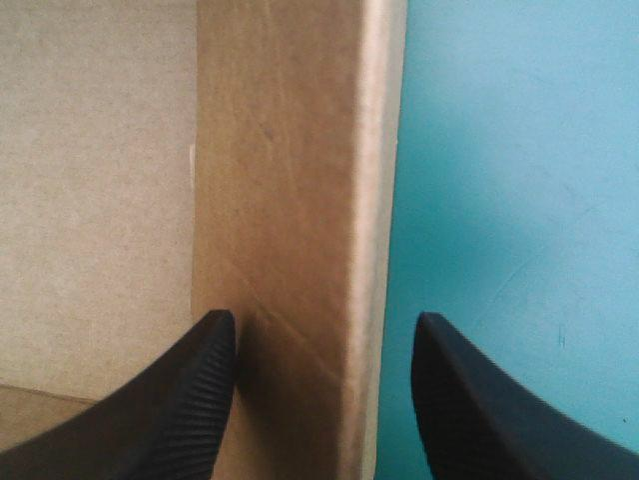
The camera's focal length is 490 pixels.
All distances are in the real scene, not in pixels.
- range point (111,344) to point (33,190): 7 centimetres
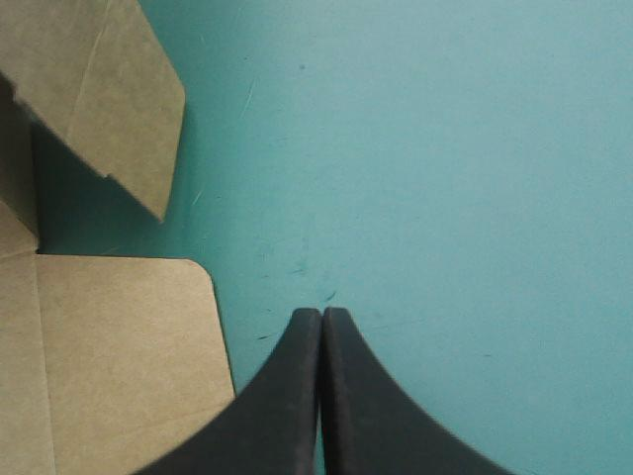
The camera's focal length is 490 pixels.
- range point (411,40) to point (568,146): 12 centimetres
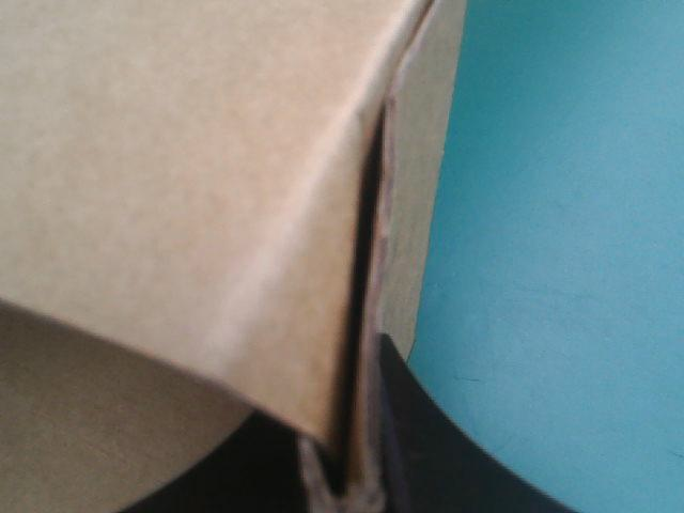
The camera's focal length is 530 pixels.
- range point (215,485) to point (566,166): 24 centimetres
